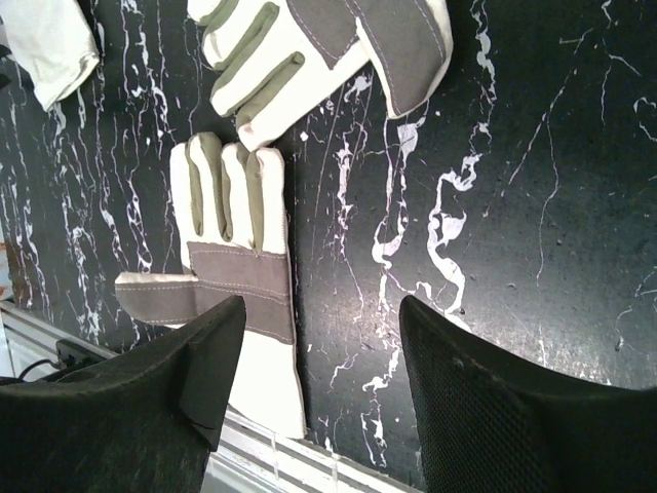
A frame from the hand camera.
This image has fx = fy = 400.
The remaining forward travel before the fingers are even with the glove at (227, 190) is 17 cm.
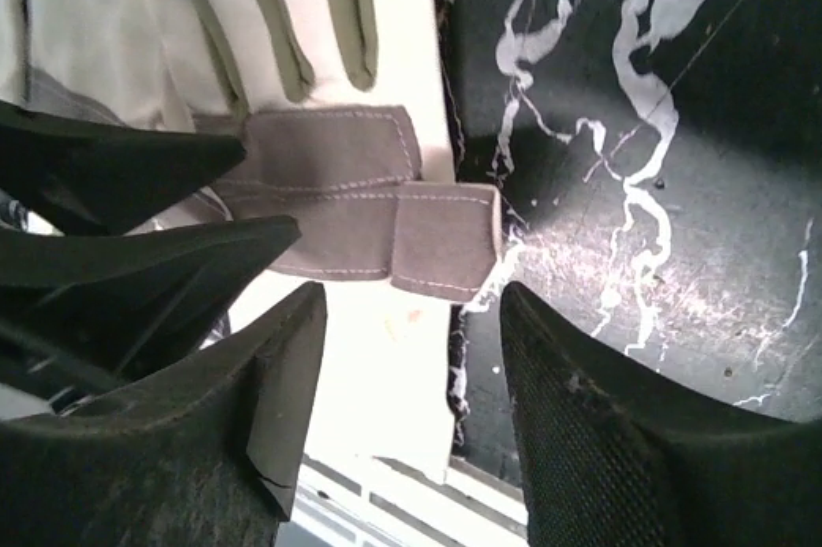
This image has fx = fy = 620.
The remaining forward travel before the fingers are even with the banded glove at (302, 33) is 13 cm.
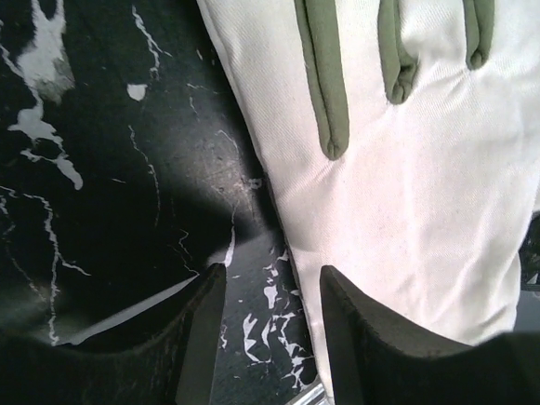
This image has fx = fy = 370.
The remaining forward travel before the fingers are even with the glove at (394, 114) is 6 cm.
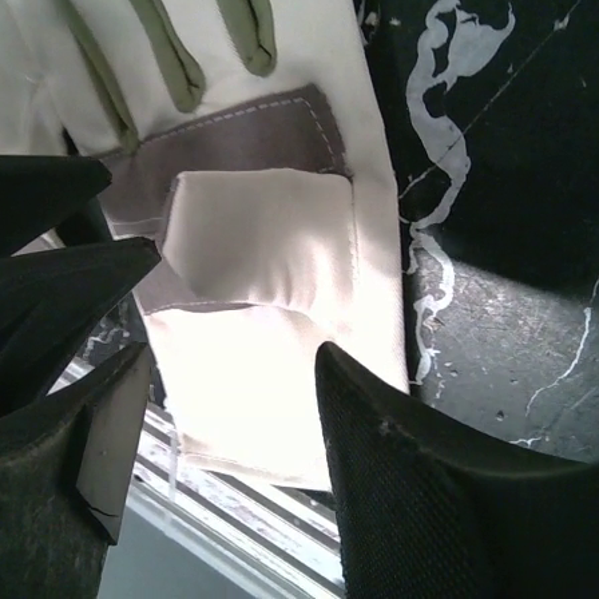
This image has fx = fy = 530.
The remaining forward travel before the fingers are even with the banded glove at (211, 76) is 9 cm.
